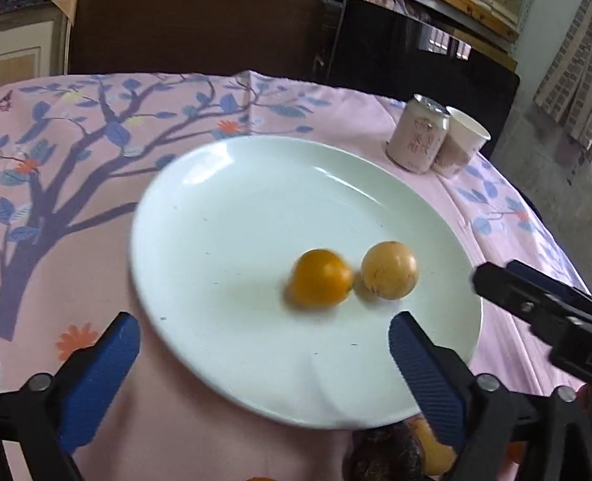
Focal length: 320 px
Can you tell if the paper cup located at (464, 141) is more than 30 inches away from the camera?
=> No.
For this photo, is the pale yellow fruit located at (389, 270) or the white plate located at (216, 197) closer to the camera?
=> pale yellow fruit
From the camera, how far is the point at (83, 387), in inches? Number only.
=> 2.6
